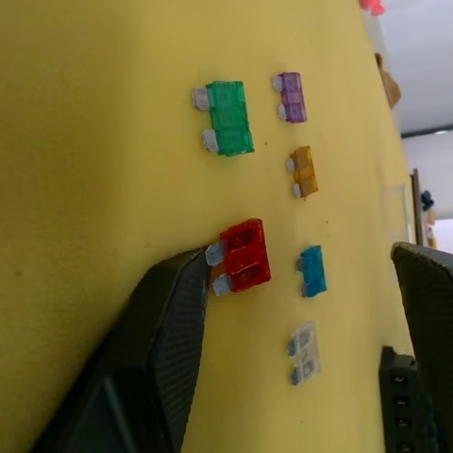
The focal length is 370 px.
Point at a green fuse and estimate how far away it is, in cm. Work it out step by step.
Location: (223, 98)
Edge pixels: (216, 81), (228, 155)
Span in pixels = sqrt((228 - 216)^2 + (155 - 81)^2) = 75 px
Real span: about 1.9 cm
Distance from the camera = focal length * real span / span in pixels = 370 * 1.9 / 75 = 9.4 cm
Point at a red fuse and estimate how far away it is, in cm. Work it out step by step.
Location: (240, 249)
Edge pixels: (231, 227), (245, 290)
Span in pixels = sqrt((245 - 231)^2 + (290 - 227)^2) = 65 px
Real span: about 1.7 cm
Distance from the camera = focal length * real span / span in pixels = 370 * 1.7 / 65 = 9.7 cm
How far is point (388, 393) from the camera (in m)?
0.251
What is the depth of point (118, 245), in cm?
6.7
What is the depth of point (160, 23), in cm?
8.3
